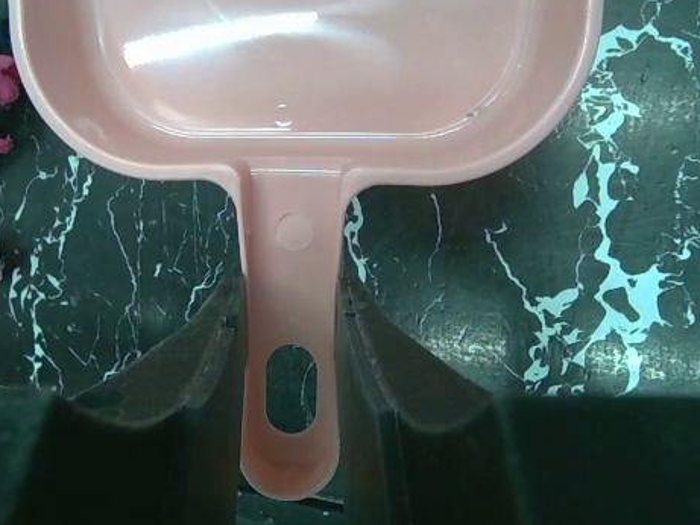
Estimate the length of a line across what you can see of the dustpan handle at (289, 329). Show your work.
Actual size ≈ 7.9 cm
Edge pixels: (285, 498), (294, 171)
Size in pixels = √((294 − 285)² + (498 − 171)²) = 327 px
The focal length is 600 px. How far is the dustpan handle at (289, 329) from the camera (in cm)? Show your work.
Depth = focal length × actual size / size in pixels = 600 × 7.9 / 327 = 14.5 cm
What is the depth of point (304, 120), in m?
0.161
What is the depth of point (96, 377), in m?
0.382
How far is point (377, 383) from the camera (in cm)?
8.3
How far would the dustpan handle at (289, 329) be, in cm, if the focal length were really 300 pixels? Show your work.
Depth = focal length × actual size / size in pixels = 300 × 7.9 / 327 = 7.2 cm
